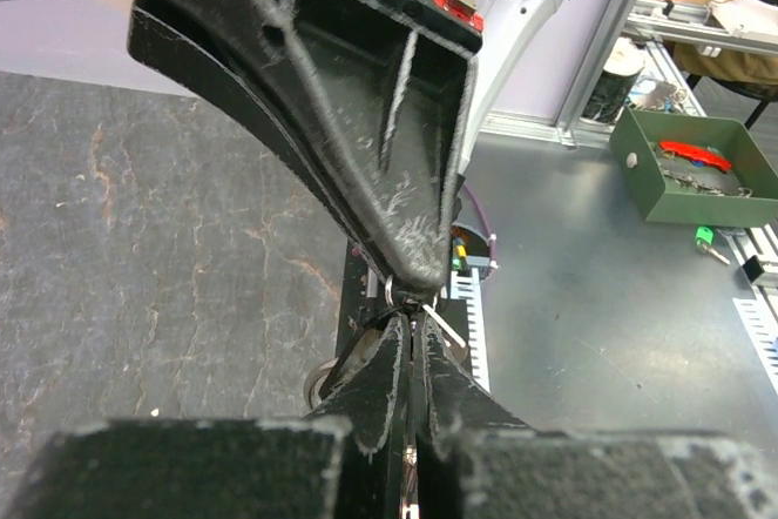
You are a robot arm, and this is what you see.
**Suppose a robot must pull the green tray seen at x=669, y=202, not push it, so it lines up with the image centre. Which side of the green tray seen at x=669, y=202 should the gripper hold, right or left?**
left

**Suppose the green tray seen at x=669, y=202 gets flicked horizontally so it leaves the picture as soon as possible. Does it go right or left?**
right

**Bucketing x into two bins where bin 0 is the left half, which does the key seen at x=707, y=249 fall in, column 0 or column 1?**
column 1

